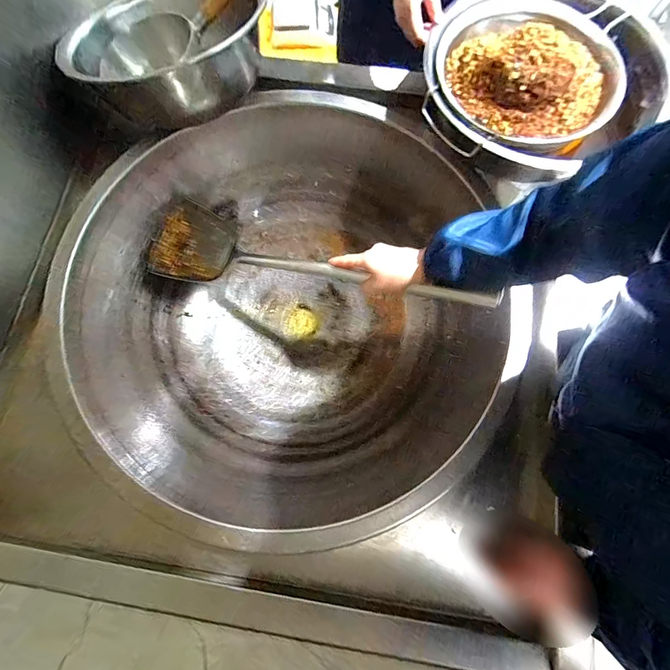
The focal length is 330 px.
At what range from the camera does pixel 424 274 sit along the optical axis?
0.446 metres

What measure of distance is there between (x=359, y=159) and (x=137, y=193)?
17.57 inches

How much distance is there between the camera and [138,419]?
22.08 inches

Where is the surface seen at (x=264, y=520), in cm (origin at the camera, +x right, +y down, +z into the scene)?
(-10.3, 27.2, 48.6)

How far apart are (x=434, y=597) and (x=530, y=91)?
2.477 feet

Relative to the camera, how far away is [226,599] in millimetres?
487

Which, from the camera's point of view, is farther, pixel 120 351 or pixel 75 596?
pixel 120 351

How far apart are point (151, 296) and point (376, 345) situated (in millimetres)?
482

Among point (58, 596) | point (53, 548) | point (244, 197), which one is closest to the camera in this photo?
point (58, 596)

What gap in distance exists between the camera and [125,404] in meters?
0.564

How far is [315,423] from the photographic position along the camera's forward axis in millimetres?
673

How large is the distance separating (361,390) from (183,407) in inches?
13.84

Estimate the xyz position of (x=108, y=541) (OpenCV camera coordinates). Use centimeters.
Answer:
(-34.8, 31.8, 51.0)

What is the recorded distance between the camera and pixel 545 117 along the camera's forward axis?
493mm

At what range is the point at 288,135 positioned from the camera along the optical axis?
2.253 ft

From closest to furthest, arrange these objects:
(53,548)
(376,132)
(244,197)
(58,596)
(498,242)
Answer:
(498,242) → (58,596) → (53,548) → (376,132) → (244,197)

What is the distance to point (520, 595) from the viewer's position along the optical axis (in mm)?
467

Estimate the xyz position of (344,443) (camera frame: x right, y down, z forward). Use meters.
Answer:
(0.018, 0.205, 0.625)

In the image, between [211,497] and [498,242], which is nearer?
[498,242]

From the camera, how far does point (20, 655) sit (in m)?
0.352

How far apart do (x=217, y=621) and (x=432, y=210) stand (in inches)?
30.82

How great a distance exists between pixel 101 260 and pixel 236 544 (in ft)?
1.776

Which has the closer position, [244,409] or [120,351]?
[120,351]
